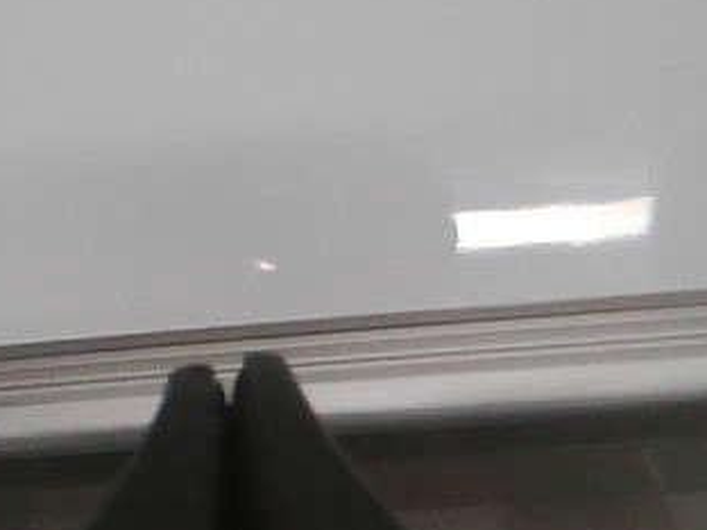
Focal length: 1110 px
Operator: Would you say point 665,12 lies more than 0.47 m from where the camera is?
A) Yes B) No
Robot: B)
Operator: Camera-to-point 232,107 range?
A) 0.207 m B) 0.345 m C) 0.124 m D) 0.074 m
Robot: A)
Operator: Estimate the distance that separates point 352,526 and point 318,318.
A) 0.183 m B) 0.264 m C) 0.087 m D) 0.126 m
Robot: D)
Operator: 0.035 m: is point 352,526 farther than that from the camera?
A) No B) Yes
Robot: B)
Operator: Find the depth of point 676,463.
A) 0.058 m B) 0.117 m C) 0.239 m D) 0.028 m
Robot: C)
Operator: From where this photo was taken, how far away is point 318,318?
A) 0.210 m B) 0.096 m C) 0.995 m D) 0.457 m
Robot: A)
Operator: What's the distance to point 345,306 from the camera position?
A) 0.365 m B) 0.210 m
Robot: B)
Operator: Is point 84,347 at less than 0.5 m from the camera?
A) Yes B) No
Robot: A)
